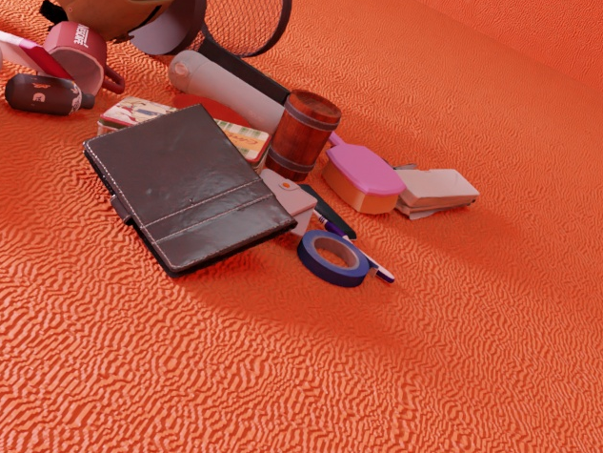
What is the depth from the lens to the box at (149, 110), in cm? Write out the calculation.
Edges: (104, 111), (268, 146)
Physical size parallel to the image plane ≈ 21.1 cm
Size in the image = √((268 − 104)² + (146 − 111)²) = 168 px
Focal length ≈ 870 px
Distance = focal length × physical size ÷ size in the image = 870 × 21.1 ÷ 168 = 109.3 cm
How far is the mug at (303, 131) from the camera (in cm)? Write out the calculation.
Edges: (320, 95), (280, 175)
Physical size parallel to the image plane ≈ 12.8 cm
Size in the image = √((320 − 280)² + (175 − 95)²) = 89 px
Distance = focal length × physical size ÷ size in the image = 870 × 12.8 ÷ 89 = 125.1 cm
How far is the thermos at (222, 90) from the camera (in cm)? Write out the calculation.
Edges: (169, 62), (280, 118)
Physical size parallel to the image plane ≈ 18.8 cm
Size in the image = √((280 − 169)² + (118 − 62)²) = 124 px
Distance = focal length × physical size ÷ size in the image = 870 × 18.8 ÷ 124 = 131.9 cm
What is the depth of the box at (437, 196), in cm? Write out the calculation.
Edges: (400, 194), (479, 194)
Physical size parallel to the image plane ≈ 12.4 cm
Size in the image = 479 − 400 = 79 px
Distance = focal length × physical size ÷ size in the image = 870 × 12.4 ÷ 79 = 136.6 cm
